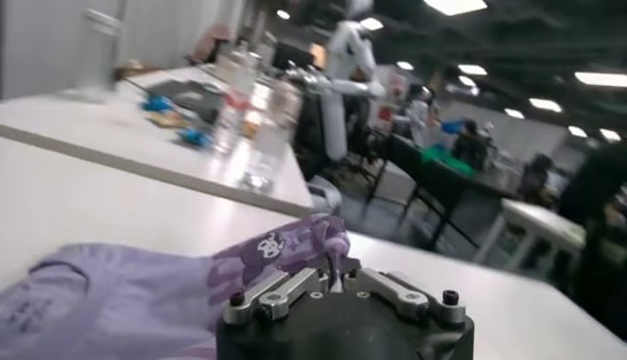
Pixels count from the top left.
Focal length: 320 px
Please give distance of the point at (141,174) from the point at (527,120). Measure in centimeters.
715.7
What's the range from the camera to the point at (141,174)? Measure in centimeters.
54.9
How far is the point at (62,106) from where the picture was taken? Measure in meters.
0.658
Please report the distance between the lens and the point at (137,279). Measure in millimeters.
289
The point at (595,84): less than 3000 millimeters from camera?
No.
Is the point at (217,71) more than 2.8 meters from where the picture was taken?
No.
